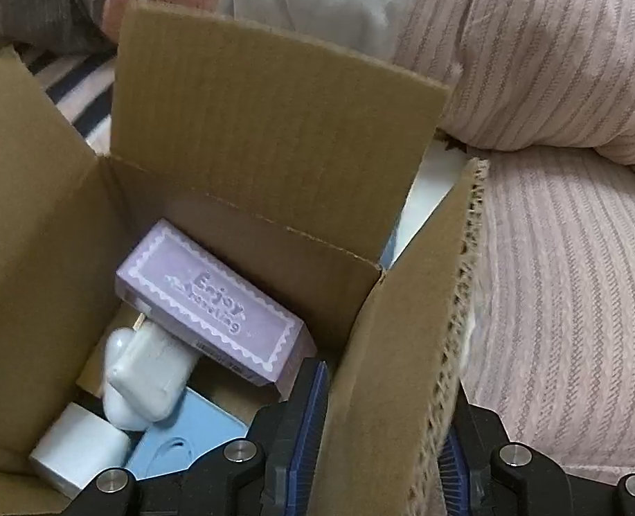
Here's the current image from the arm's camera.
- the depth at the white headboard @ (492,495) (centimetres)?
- white headboard not visible
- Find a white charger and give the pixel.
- (77,447)
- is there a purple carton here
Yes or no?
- yes
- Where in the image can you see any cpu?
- no cpu in this image
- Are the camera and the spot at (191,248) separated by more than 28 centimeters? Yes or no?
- no
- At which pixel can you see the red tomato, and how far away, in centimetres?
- can't see any red tomato
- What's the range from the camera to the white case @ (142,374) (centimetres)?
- 17.9 centimeters
